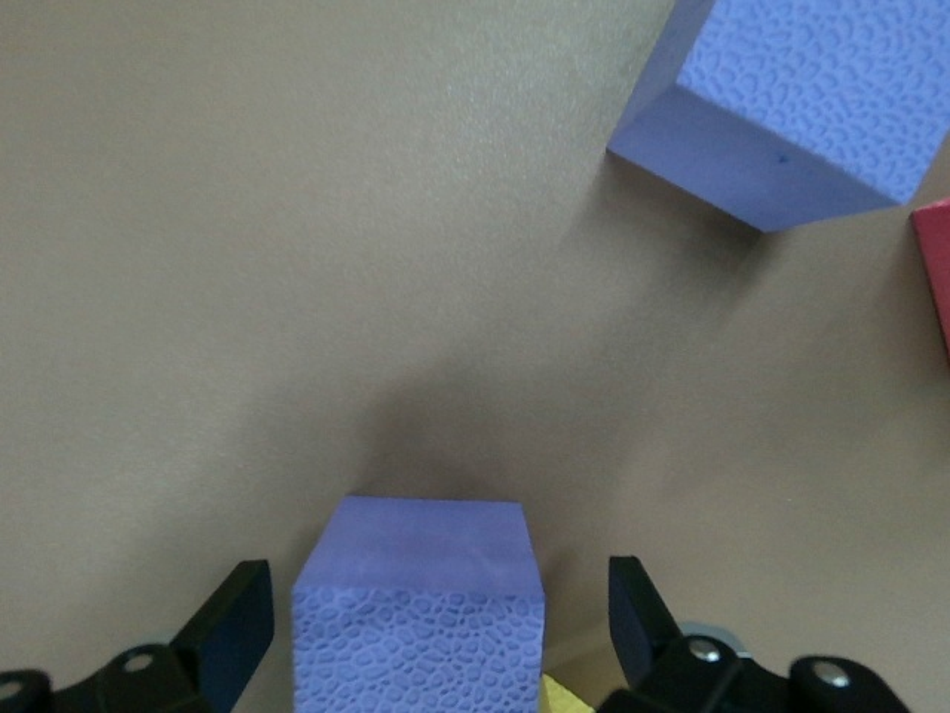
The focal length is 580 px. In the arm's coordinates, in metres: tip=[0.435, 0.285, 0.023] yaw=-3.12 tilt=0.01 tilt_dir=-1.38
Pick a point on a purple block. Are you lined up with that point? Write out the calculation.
Purple block: pixel (420, 594)
Going straight down, the gripper lands at: (440, 568)
Offset right in the picture ≈ -0.003 m
Offset up in the picture ≈ 0.007 m (measured parallel to the ground, though from here the point appears below the landing spot)
Picture right, in the arm's axes = (cos(yaw), sin(yaw)) = (cos(-3.12), sin(-3.12)) = (-1.000, -0.022)
Picture up, in the arm's axes = (-sin(yaw), cos(yaw)) = (0.022, -1.000)
Move = offset right × picture right + offset up × picture up = -0.003 × (-1.000, -0.022) + 0.007 × (0.022, -1.000) = (0.003, -0.007) m
Target = tip + move = (0.435, 0.285) + (0.003, -0.007) = (0.438, 0.278) m
Distance to move = √(0.003² + (-0.007)²) = 0.008 m
Lined up (within 0.02 m)? 0.008 < 0.02, so yes
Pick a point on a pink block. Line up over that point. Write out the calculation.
Pink block: pixel (925, 216)
Going straight down, the gripper lands at: (440, 568)
Offset right in the picture ≈ 0.154 m
Offset up in the picture ≈ 0.101 m
Picture right, in the arm's axes = (cos(yaw), sin(yaw)) = (cos(-3.12), sin(-3.12)) = (-1.000, -0.022)
Picture up, in the arm's axes = (-sin(yaw), cos(yaw)) = (0.022, -1.000)
Move = offset right × picture right + offset up × picture up = 0.154 × (-1.000, -0.022) + 0.101 × (0.022, -1.000) = (-0.152, -0.104) m
Target = tip + move = (0.435, 0.285) + (-0.152, -0.104) = (0.283, 0.181) m
Distance to move = √((-0.152)² + (-0.104)²) = 0.184 m
Lined up before moving (within 0.02 m)? 0.184 ≥ 0.02, so no
